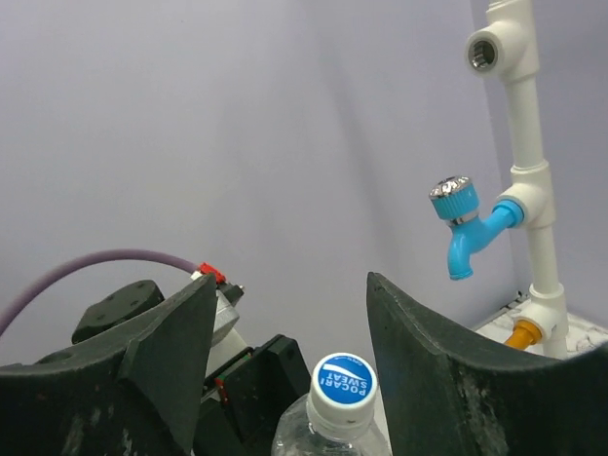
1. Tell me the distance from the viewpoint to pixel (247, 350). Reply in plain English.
Looks like 27.5 cm.
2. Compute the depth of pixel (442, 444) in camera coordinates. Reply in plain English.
Close to 6.8 cm.
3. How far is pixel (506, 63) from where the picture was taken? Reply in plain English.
That's 31.1 cm.
